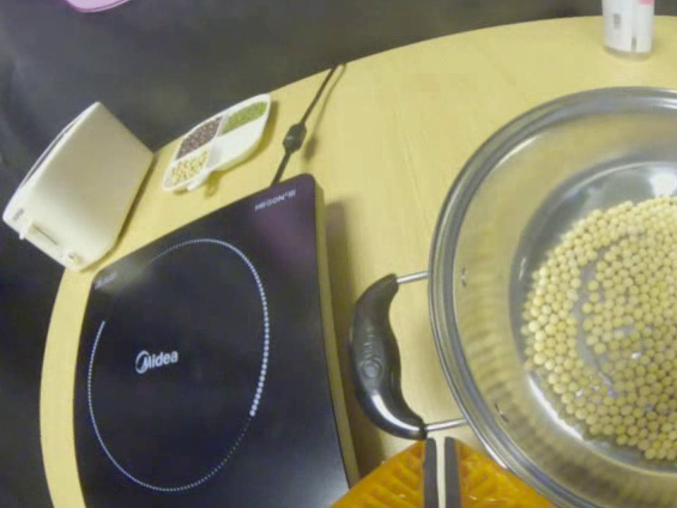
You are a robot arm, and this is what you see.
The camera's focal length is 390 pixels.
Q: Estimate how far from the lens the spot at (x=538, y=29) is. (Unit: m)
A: 0.390
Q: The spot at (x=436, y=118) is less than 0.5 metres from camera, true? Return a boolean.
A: True
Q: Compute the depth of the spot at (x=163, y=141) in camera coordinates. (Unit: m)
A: 0.573
